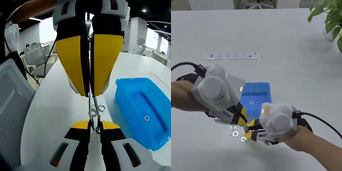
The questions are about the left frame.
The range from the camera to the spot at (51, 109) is 0.168 m.
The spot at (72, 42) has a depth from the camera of 0.048 m.
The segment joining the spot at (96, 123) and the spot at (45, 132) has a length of 0.111 m.
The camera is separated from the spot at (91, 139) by 0.109 m.
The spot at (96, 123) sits 0.135 m from the camera.
